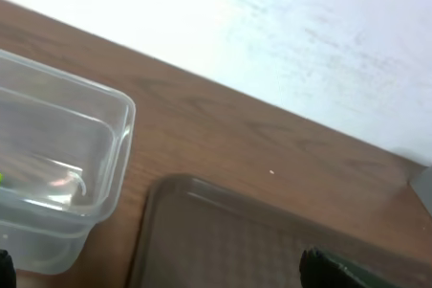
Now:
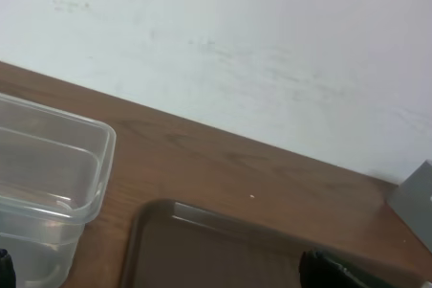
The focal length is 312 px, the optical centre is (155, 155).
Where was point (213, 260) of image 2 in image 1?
[227, 243]
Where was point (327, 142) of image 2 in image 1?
[356, 114]
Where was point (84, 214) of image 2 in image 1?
[97, 212]
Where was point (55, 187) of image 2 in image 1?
[66, 155]
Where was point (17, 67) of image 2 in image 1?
[26, 8]
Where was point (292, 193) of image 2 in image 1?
[313, 170]
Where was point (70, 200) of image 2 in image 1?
[81, 171]
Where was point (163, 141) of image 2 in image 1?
[182, 104]
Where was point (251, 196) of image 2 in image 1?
[271, 172]
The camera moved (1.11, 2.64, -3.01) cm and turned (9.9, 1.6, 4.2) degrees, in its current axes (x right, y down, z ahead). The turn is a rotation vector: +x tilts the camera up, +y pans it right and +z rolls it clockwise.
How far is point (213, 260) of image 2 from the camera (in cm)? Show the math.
Match in image 1: (227, 243)
Lens distortion: small
With the camera's turn undone = (227, 243) rotated by (-9.9, -1.6, -4.2) degrees = (231, 298)
Shift in y = 298 − 260 = 38 px
Pixels from centre = 298 − 155 = 143 px
Depth = (focal length × move down − pixels from centre × move ahead) ÷ shift = (312 × 2.64 − 143 × (-3.01)) ÷ 38 = (823.68 − (-430.43)) ÷ 38 = 1254.11 ÷ 38 = 33.0 cm
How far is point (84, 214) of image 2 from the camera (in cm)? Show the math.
Match in image 1: (97, 212)
Lens distortion: small
With the camera's turn undone = (97, 212) rotated by (-9.9, -1.6, -4.2) degrees = (91, 275)
Shift in y = 275 − 214 = 61 px
Pixels from centre = 275 − 155 = 120 px
Depth = (focal length × move down − pixels from centre × move ahead) ÷ shift = (312 × 2.64 − 120 × (-3.01)) ÷ 61 = (823.68 − (-361.2)) ÷ 61 = 1184.88 ÷ 61 = 19.4 cm
